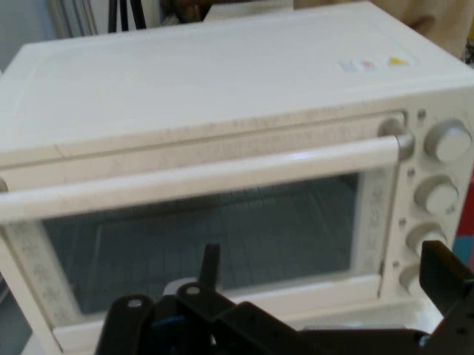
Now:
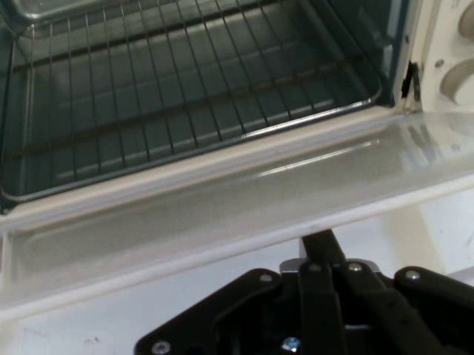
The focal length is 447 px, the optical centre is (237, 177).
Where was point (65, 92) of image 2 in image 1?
[125, 246]
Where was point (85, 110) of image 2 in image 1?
[138, 262]
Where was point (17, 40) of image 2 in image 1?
hidden
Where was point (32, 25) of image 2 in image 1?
hidden
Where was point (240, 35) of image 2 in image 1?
[259, 216]
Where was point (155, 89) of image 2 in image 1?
[192, 251]
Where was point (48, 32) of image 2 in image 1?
hidden
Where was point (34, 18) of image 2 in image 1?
hidden
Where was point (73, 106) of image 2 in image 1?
[130, 258]
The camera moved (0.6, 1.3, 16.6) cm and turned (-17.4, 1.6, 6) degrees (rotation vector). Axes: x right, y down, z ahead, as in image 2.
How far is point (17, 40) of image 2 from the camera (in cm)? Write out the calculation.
Same point in image 1: hidden, so can't triangulate
Depth by eye ≈ 56.0 cm
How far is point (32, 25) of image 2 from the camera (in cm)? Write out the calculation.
Same point in image 1: hidden, so can't triangulate
Depth by eye ≈ 58.0 cm
